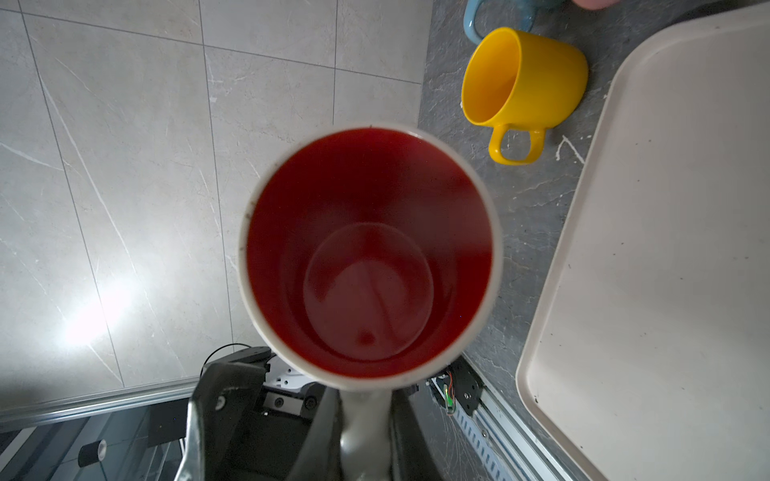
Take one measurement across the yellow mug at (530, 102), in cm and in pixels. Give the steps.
Actual span ≈ 11.5 cm
Opposite edges: (463, 80), (569, 115)
Span in the image = √((569 - 463)² + (115 - 80)²) = 112 px
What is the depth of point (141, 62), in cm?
49.0
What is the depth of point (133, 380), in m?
0.67
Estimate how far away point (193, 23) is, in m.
0.49
